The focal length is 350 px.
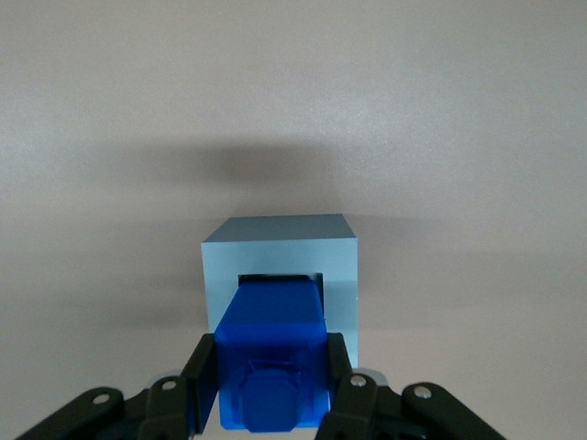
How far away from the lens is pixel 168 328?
0.970ft

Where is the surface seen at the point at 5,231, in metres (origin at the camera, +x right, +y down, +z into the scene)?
(-0.237, 0.009, 0.285)

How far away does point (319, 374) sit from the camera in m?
0.144

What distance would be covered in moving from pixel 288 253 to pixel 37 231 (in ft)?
0.728

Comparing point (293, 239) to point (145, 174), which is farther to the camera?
point (145, 174)

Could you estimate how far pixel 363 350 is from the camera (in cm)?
29.5

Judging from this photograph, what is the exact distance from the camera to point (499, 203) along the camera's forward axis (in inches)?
10.80

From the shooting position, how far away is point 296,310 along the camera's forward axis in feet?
0.540

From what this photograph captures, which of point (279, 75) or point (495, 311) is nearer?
point (279, 75)

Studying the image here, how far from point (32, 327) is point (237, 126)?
24.5 cm

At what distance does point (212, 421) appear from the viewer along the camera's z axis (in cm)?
30.7

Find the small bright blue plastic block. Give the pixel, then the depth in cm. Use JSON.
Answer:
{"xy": [272, 353], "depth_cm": 14.5}

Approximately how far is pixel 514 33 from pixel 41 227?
39.3 centimetres

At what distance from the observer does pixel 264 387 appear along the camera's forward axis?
0.435ft

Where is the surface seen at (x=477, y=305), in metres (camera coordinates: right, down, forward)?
(0.147, 0.070, 0.288)

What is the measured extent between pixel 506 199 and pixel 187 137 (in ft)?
0.827

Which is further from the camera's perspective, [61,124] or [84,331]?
[84,331]

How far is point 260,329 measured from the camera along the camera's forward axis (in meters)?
0.147

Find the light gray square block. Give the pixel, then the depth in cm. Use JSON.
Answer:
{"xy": [280, 260], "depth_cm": 20.5}
